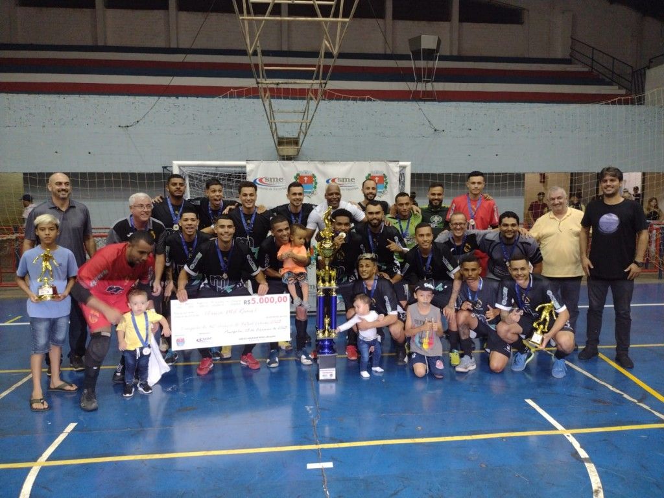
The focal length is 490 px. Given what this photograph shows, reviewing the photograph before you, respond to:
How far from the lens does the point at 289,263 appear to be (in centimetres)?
580

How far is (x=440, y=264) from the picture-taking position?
5840mm

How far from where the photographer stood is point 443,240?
6.11 m

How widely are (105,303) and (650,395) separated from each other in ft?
18.0

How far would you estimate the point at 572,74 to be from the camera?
18.1 meters

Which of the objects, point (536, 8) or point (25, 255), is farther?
point (536, 8)

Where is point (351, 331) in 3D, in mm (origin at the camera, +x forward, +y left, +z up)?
(6203, -242, -1048)

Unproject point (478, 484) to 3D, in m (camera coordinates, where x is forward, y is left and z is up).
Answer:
(3.47, -1.04, -1.66)

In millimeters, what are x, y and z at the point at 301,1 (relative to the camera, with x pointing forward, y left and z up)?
(5324, 328, 2691)

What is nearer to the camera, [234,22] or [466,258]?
[466,258]

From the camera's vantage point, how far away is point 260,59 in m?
6.50

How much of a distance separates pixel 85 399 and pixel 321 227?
3.18 metres

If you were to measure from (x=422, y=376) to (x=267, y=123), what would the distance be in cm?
879

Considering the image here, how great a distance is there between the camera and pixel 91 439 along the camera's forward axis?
411 centimetres

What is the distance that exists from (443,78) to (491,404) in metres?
14.8

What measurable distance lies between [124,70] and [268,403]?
49.5 ft

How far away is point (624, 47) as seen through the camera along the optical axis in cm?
1939

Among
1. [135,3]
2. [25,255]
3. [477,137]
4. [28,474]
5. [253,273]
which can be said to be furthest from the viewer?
[135,3]

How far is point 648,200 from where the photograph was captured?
1461 cm

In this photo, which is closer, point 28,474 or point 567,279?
point 28,474

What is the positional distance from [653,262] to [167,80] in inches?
587

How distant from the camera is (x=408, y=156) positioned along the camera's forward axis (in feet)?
42.1

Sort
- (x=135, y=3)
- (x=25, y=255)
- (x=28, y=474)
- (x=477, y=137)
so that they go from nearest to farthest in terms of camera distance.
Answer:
(x=28, y=474), (x=25, y=255), (x=477, y=137), (x=135, y=3)
